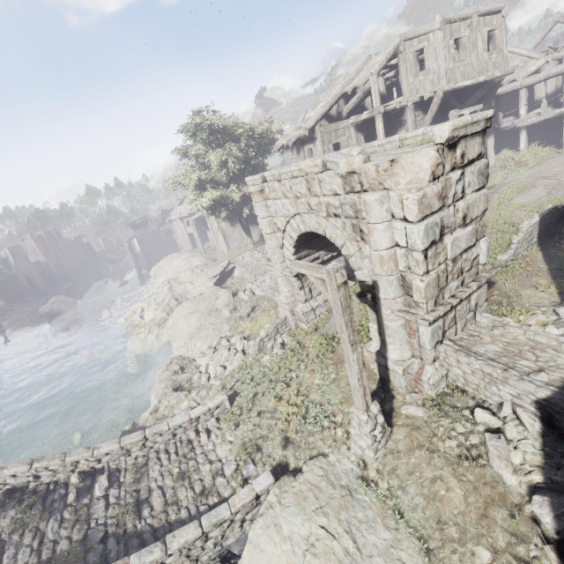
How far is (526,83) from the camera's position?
18.3 metres

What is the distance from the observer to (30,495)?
7.64 metres

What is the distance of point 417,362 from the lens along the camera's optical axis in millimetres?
7328

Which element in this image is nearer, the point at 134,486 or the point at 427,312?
the point at 427,312

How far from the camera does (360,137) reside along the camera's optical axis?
1836cm

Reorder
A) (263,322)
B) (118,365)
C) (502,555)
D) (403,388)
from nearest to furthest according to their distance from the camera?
(502,555)
(403,388)
(263,322)
(118,365)

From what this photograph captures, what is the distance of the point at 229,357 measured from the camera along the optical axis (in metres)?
13.3

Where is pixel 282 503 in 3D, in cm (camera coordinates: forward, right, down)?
(667, 1, 524)

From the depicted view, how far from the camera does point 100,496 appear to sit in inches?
310

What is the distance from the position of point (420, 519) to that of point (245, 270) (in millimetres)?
17367

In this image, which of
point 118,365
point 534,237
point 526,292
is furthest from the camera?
point 118,365

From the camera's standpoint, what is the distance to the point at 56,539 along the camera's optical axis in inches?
266

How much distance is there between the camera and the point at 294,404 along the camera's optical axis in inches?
365

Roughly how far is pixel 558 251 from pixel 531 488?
8375 mm

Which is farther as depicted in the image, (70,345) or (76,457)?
(70,345)

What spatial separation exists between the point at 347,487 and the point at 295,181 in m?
8.18

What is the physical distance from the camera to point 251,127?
22734 mm

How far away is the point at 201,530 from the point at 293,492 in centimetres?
222

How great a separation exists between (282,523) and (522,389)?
5.82 m

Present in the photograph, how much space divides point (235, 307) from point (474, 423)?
42.4 ft

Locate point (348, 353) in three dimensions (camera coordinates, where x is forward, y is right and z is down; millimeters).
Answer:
(5844, 1379, 1488)

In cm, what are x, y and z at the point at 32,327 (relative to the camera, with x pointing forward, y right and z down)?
(4081, -3616, 657)

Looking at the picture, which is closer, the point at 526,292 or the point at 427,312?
the point at 427,312
